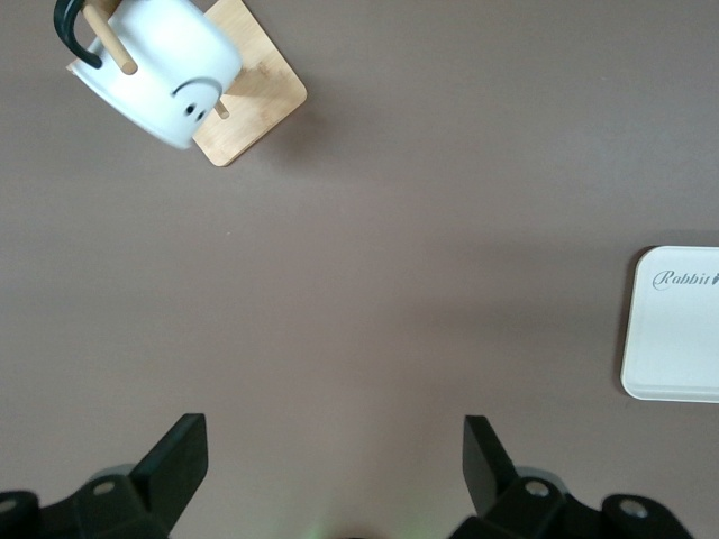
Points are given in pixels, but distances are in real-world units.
### how far away is point <487, 130> from point <548, 131>
Reply in plain English.
Close to 0.080 metres.

### In three-dimensional space, how far apart are point <491, 142> and point <112, 451>? Reply in plain English.
It's about 0.739 metres.

### How far does the camera sit from point <613, 391>? Reply in plain English.
Around 0.626 metres.

### camera to point <548, 131> distance pls
Reply in plain English.
Around 0.566 metres.

### Which of point <697, 190> and point <112, 451> is the camera farther from? Reply in plain English.
I'd go with point <112, 451>.

### What's the range from the camera to point <74, 237>? Reply in plain English.
0.627 metres or so.

### Looking at this photo, what's the depth of point <487, 130>? Reply in plain English.
It's 0.570 metres away.

